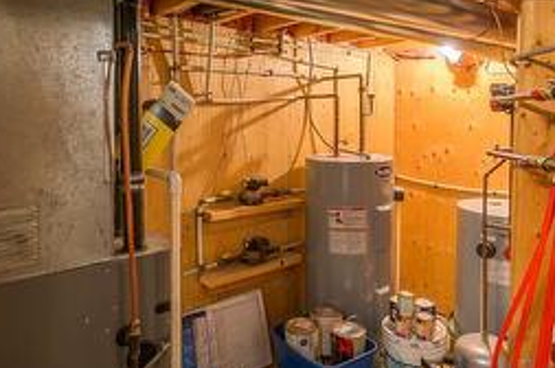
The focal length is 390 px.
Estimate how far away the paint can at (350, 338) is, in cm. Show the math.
Edges: (348, 320), (348, 360)
Physical size: about 22.6 cm
Apparent size = 360 - 320 = 40 px
Distance = focal length * physical size / apparent size = 390 * 22.6 / 40 = 220.3 cm
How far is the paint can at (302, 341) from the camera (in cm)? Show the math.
Edges: (306, 316), (306, 357)
Physical size: about 23.4 cm
Apparent size = 357 - 316 = 41 px
Distance = focal length * physical size / apparent size = 390 * 23.4 / 41 = 222.6 cm
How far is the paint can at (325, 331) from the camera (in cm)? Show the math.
Edges: (322, 306), (332, 357)
Physical size: about 31.6 cm
Apparent size = sqrt((332 - 322)^2 + (357 - 306)^2) = 52 px
Distance = focal length * physical size / apparent size = 390 * 31.6 / 52 = 237.0 cm
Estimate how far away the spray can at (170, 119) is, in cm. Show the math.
Edges: (186, 91), (143, 166)
Physical size: about 28.3 cm
Apparent size = sqrt((186 - 143)^2 + (166 - 91)^2) = 86 px
Distance = focal length * physical size / apparent size = 390 * 28.3 / 86 = 128.3 cm
